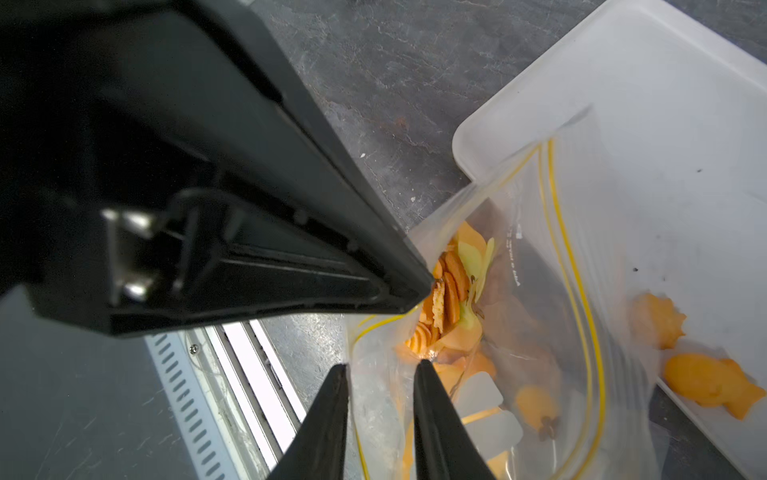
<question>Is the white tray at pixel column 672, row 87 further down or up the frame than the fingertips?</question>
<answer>Up.</answer>
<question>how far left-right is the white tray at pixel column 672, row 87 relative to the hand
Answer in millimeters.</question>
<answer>300 millimeters to the right.</answer>
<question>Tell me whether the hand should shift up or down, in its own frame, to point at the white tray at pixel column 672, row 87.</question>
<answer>Up.</answer>
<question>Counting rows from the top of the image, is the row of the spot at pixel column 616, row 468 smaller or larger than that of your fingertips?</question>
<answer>Larger.</answer>
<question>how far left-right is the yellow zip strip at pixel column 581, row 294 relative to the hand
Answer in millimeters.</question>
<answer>187 millimeters to the right.</answer>
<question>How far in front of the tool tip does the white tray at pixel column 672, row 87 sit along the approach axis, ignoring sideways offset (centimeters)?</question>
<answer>Roughly 24.7 centimeters.</answer>
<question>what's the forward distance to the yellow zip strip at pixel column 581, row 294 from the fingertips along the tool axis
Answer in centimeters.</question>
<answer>Roughly 13.6 centimeters.</answer>
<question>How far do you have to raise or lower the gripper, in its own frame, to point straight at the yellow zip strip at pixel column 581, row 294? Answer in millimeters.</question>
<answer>69 millimeters down.</answer>
